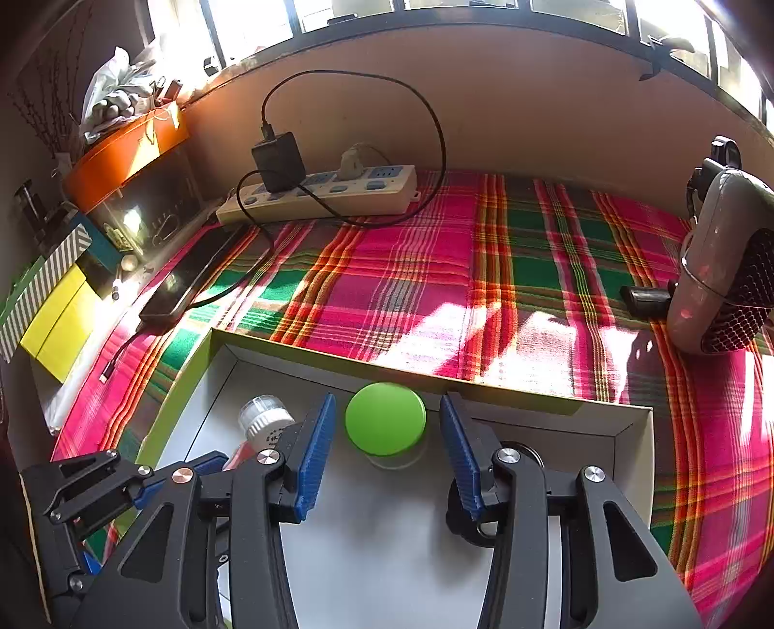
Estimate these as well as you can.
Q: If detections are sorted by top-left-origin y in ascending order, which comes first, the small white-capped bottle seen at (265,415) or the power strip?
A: the power strip
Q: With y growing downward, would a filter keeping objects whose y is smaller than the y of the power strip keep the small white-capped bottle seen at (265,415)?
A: no
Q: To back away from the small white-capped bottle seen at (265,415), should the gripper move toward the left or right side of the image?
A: right
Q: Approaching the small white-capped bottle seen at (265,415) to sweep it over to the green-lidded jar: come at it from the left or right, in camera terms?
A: left
